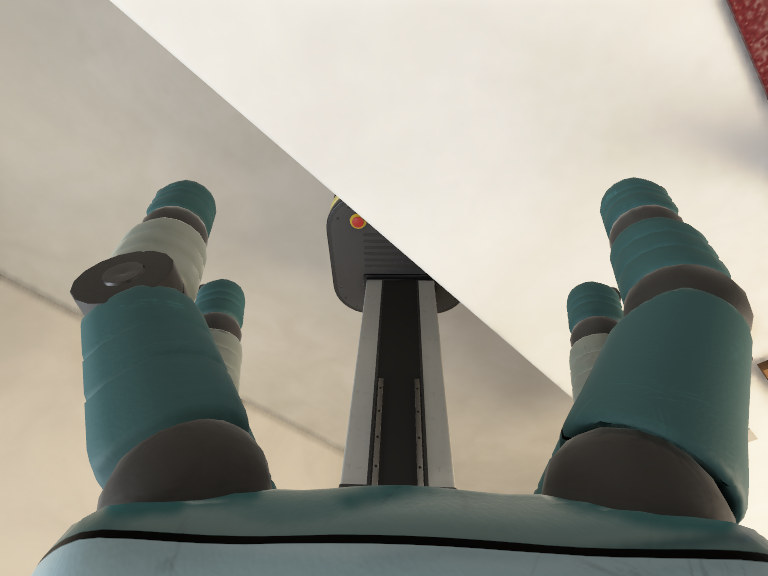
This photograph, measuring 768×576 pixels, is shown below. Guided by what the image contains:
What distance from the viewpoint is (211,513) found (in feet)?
0.120

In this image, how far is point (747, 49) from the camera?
1.250ft

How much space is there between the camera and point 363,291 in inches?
48.97

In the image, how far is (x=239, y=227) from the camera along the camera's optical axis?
140.0 centimetres

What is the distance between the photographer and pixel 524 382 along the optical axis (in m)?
1.863

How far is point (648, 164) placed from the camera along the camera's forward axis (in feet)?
1.511

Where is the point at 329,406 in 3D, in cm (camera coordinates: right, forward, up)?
(-29.4, 205.5, -64.0)

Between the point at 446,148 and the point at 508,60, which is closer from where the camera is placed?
the point at 508,60

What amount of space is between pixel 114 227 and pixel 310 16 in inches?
55.03

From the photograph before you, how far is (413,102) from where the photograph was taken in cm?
43.0

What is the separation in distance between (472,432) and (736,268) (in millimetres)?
1811

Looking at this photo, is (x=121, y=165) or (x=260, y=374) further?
(x=260, y=374)

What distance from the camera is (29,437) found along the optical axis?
1366 millimetres

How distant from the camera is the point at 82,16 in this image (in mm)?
1023

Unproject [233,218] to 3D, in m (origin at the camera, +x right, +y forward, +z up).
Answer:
(-0.545, 1.378, 0.252)

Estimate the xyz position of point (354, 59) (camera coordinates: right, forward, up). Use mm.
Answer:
(-32, 407, 244)

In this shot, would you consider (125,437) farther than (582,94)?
No

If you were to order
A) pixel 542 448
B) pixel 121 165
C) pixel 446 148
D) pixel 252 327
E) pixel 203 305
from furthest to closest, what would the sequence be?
1. pixel 542 448
2. pixel 252 327
3. pixel 121 165
4. pixel 446 148
5. pixel 203 305

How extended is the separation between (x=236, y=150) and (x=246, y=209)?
8.20 inches

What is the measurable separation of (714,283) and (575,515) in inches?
2.15

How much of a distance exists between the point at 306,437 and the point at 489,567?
237.4cm

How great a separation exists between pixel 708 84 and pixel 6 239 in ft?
6.915

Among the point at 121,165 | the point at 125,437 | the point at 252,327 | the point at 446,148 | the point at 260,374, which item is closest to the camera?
the point at 125,437
